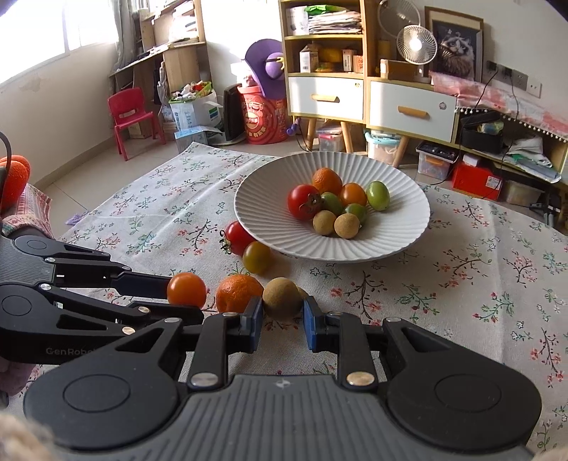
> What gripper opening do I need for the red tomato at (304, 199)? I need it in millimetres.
35 mm.
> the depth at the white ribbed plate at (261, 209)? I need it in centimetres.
27.5 cm.
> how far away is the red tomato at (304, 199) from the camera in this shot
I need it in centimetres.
26.0 cm.
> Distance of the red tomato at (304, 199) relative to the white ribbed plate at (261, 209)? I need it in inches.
1.8 in.
